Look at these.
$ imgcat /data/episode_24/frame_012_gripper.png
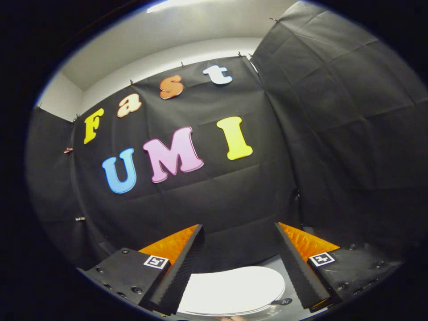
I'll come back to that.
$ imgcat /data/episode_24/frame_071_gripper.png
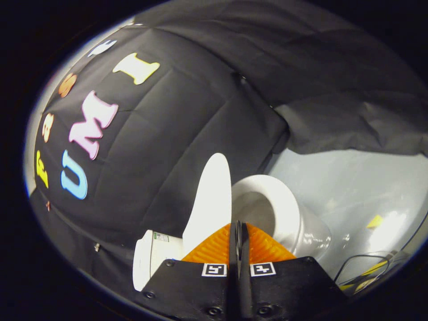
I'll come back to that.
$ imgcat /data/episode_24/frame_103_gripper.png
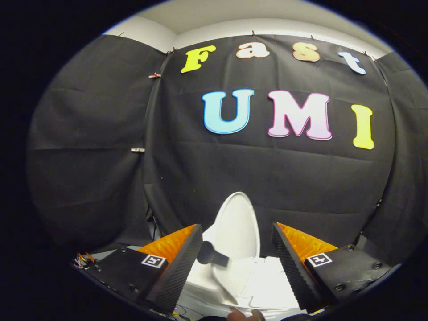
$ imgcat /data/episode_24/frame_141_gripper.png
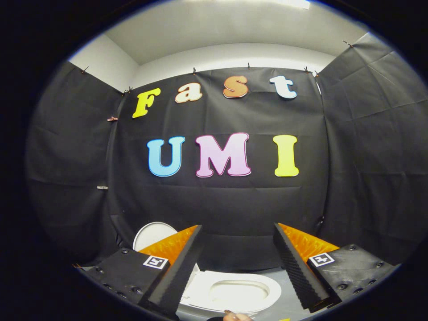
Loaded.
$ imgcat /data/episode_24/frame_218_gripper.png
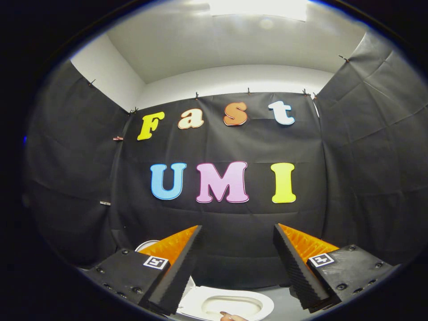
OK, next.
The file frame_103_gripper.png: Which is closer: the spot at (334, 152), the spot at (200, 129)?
The spot at (334, 152).
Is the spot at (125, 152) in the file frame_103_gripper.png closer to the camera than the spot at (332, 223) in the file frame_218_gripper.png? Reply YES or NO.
NO.
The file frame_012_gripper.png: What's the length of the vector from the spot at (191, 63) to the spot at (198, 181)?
113.0 cm.
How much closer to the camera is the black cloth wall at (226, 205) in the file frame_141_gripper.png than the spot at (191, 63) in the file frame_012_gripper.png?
19.8 cm.
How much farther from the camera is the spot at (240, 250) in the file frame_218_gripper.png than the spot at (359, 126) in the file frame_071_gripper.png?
35.7 cm.
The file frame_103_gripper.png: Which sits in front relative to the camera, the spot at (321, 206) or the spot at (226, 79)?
The spot at (321, 206).
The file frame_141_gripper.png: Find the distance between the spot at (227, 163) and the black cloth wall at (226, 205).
28.1 cm.
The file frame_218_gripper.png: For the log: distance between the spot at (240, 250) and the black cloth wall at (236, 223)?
20.6 cm.
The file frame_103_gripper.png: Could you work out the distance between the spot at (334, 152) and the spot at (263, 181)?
41.6 cm.
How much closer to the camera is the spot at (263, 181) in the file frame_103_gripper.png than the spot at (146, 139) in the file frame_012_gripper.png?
15.7 cm.
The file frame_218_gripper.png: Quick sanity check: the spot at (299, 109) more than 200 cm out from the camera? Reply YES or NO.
NO.
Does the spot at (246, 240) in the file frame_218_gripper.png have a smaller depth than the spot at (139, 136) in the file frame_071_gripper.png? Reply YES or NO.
NO.
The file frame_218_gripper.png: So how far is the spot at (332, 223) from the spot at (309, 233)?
16.6 cm.
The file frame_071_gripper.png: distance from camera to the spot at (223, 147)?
69.0 cm.
